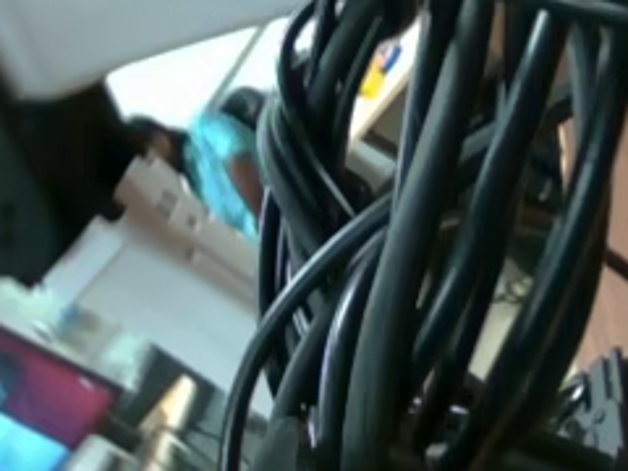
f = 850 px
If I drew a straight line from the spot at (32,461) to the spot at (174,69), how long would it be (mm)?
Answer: 1390
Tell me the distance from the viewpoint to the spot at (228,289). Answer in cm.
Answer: 38.1
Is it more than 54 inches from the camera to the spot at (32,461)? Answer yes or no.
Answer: yes
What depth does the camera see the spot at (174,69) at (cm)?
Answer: 275.0
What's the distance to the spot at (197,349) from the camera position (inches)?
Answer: 15.5
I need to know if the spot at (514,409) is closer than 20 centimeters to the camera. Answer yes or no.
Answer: yes
